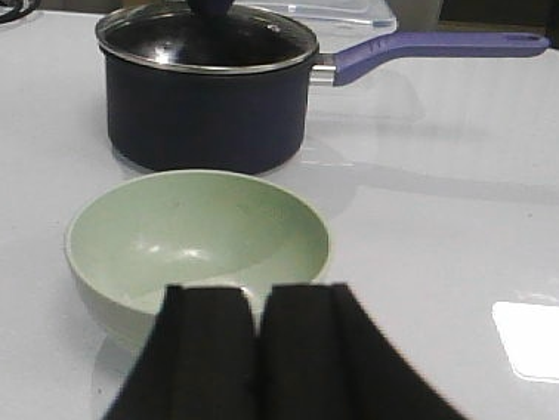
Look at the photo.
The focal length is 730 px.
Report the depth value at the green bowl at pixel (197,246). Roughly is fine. 44 cm.
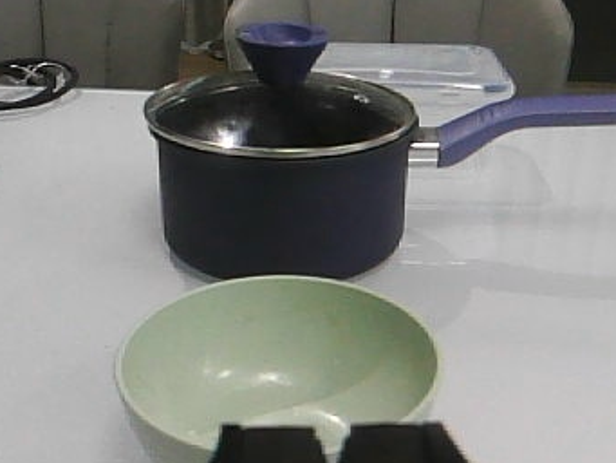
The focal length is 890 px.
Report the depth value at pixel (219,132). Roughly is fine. 54 cm.
